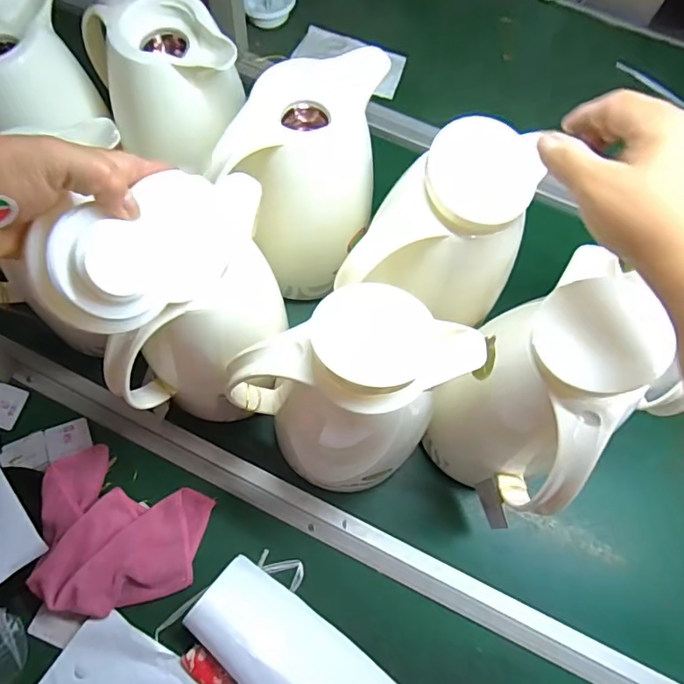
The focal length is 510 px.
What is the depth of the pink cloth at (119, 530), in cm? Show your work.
Edge pixels: (41, 503), (215, 503)
True span: about 18.3 cm
Span in the image = 215 - 41 = 174 px
Distance = focal length * true span / span in the image = 510 * 18.3 / 174 = 53.6 cm
